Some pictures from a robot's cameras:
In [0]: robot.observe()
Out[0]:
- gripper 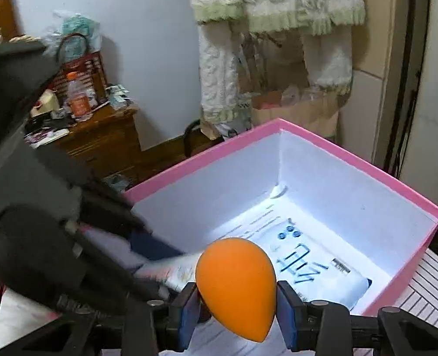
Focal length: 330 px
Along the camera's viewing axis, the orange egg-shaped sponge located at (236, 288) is 13.7 cm out.
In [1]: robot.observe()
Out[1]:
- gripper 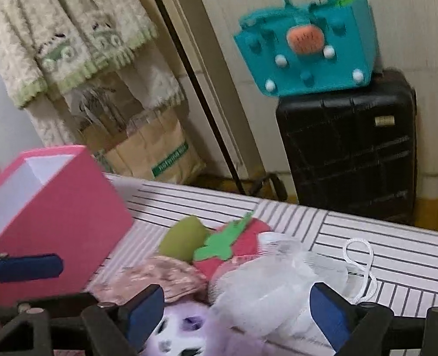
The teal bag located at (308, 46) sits 64.5 cm from the camera.
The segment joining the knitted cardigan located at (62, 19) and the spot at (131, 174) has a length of 60.6 cm.
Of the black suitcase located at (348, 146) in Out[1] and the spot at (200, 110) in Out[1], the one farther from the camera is the spot at (200, 110) in Out[1].
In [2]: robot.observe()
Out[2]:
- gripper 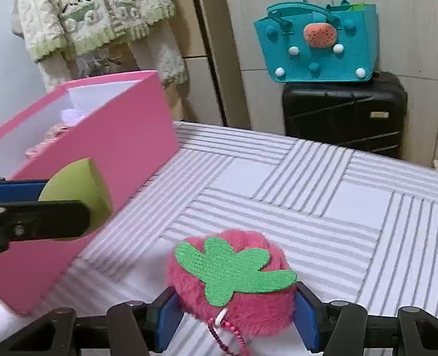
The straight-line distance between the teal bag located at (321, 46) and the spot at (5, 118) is 137.2 cm.
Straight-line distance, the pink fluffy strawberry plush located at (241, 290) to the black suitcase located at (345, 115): 77.4 cm.
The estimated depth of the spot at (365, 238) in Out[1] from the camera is 23.0 cm.
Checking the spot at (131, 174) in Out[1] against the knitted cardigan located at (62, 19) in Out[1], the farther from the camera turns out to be the spot at (131, 174) in Out[1].
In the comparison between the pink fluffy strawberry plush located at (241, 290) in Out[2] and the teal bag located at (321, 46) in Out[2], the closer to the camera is the pink fluffy strawberry plush.
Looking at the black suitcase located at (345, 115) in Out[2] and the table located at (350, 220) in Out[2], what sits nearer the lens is the table.
